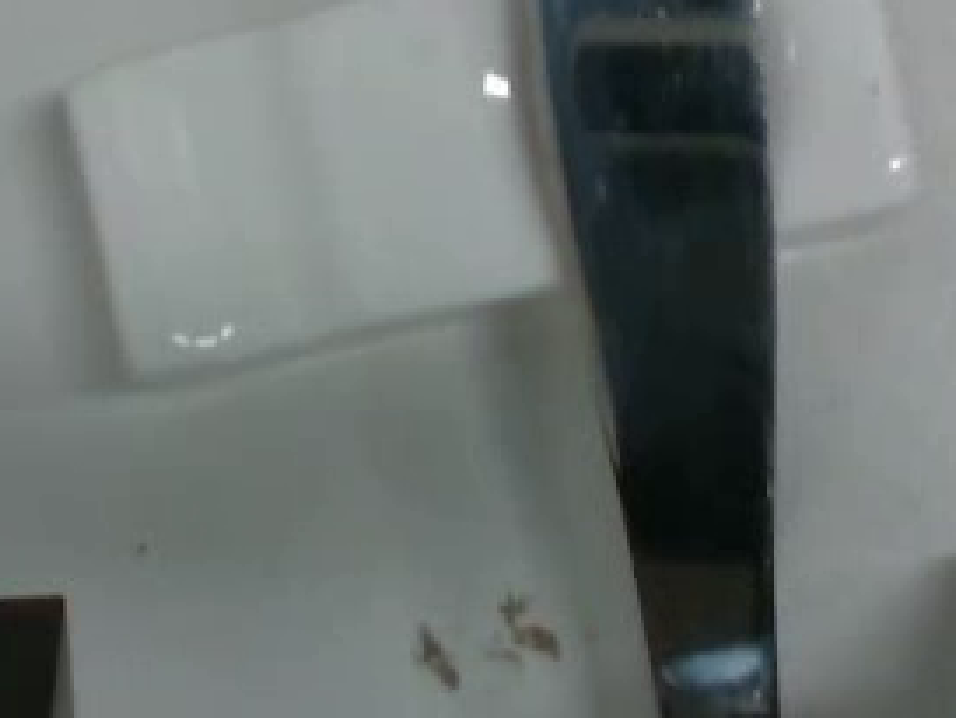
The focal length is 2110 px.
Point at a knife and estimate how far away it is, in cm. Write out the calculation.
Pixel: (653, 236)
Opposite edges: (580, 272), (773, 261)
Span in the image = sqrt((773 - 580)**2 + (272 - 261)**2) = 193 px
True span ~ 1.6 cm
Depth = focal length * true span / span in the image = 2110 * 1.6 / 193 = 17.5 cm
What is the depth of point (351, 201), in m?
0.188
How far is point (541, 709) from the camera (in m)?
0.197
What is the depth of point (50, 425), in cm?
20.5
